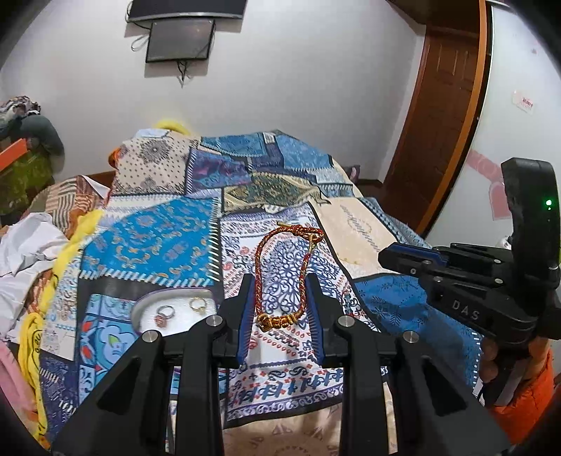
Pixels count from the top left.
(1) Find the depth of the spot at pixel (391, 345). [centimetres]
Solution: 6.4 centimetres from the camera.
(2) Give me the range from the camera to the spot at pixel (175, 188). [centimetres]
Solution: Around 51.0 centimetres.
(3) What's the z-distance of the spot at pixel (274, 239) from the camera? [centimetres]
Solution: Depth: 32.2 centimetres.
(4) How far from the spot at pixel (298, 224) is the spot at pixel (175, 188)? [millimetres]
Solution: 364 millimetres
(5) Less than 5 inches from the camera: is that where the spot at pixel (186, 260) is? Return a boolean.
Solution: false
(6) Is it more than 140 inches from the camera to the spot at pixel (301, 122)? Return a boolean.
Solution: false
